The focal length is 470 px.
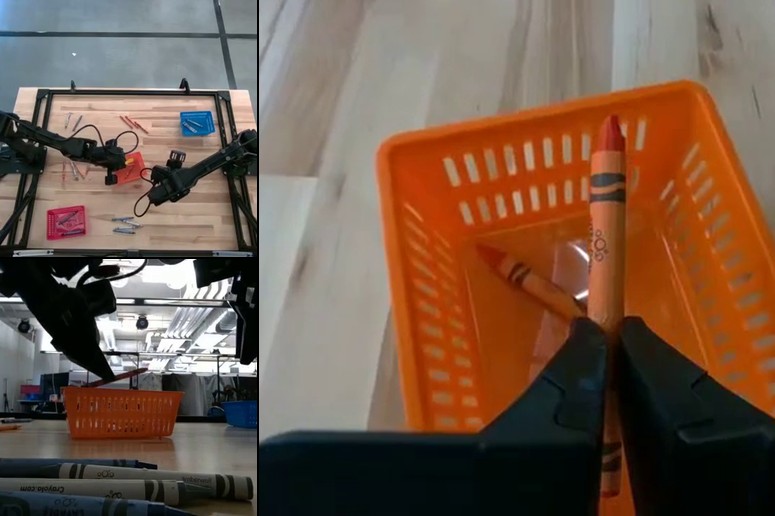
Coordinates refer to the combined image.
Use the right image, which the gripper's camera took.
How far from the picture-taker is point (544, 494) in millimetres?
35

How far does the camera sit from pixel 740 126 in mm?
212

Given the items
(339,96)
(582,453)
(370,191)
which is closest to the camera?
(582,453)

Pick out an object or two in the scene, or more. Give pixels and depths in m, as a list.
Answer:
- crayon [601, 216]: 0.097 m

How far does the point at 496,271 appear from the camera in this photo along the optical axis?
0.624 feet

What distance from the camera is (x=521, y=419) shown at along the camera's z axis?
0.200 feet

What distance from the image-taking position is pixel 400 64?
0.789ft

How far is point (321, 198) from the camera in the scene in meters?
0.216

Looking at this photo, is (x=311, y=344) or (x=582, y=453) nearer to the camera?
(x=582, y=453)

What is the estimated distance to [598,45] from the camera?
0.775ft

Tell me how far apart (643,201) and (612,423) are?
0.128 metres

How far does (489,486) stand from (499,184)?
0.487 feet

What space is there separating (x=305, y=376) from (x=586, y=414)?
6.21 inches

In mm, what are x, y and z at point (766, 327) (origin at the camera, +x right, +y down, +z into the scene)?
(78, 22, 137)

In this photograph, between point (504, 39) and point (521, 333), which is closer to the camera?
point (521, 333)

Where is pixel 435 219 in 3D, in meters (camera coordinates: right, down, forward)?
(-0.029, -0.014, 0.177)

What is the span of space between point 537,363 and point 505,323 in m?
0.020

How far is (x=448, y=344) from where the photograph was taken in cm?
15.4
